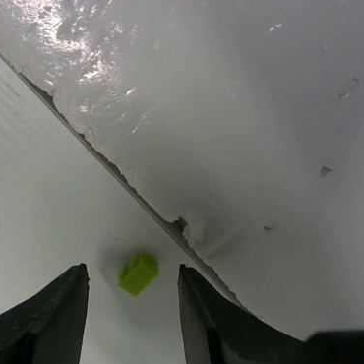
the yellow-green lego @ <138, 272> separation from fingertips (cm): 1.0
